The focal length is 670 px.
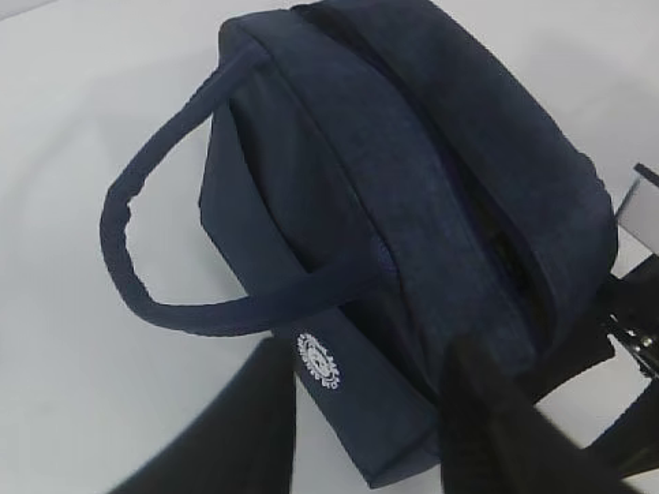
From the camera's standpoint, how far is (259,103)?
25.8 cm

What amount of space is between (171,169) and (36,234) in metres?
0.086

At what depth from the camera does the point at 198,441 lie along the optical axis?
0.085 metres

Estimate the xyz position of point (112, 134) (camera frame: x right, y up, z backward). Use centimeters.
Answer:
(-14.0, 7.3, -44.0)

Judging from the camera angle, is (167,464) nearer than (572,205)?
Yes

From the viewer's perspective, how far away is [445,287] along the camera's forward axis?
0.200 metres

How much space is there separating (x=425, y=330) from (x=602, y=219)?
0.080m

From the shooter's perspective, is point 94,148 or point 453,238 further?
point 94,148

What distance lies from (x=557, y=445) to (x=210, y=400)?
0.972 ft

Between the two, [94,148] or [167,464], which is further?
[94,148]

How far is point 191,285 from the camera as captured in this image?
0.391 m

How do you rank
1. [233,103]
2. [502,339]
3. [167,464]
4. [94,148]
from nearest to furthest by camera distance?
[167,464] → [502,339] → [233,103] → [94,148]

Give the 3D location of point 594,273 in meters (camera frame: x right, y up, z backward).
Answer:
(0.089, -0.009, -0.224)

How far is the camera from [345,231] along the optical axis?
0.222m

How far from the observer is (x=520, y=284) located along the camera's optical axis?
211mm

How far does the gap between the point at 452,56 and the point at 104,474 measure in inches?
9.98

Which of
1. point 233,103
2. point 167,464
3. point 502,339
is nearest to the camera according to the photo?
point 167,464

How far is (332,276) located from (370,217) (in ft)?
0.071

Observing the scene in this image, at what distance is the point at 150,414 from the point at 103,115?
204 mm

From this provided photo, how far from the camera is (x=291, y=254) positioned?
0.273 m

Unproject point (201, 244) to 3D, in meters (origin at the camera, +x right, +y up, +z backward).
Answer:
(-0.076, 0.001, -0.405)

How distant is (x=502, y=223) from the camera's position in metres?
0.218

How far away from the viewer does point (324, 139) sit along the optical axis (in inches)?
8.69
